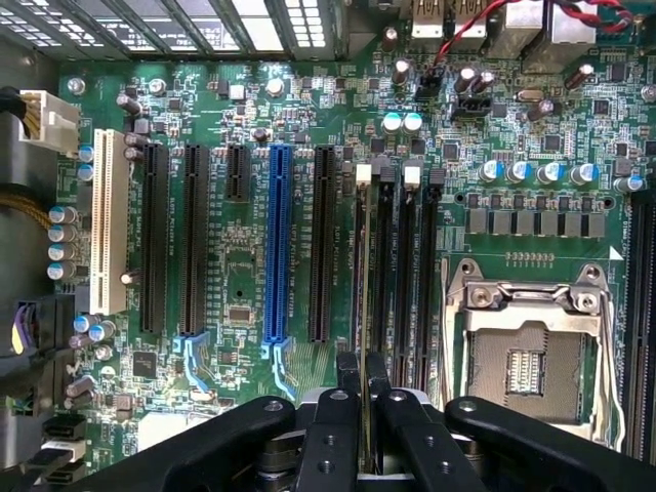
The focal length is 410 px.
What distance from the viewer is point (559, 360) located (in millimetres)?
182

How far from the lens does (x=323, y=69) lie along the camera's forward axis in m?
0.190

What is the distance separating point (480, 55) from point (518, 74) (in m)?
0.019

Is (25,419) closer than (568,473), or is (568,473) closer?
(568,473)

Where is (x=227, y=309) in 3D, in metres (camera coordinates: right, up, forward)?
(-0.049, -0.028, 0.196)

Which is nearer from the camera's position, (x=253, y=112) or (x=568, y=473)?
(x=568, y=473)

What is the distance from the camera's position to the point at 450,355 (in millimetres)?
185

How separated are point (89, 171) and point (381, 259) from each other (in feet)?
0.473

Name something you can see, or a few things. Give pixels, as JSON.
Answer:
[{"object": "ram", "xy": [366, 277]}]

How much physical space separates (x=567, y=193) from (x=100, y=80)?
0.229 meters

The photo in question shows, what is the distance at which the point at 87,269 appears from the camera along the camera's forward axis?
200mm

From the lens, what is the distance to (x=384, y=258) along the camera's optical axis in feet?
0.610

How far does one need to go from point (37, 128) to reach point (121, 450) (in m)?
0.158

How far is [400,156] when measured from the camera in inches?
7.40

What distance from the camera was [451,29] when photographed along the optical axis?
0.178 metres

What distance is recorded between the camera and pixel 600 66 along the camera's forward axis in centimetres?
18.1

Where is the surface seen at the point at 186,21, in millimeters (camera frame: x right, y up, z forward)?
(-57, 93, 162)
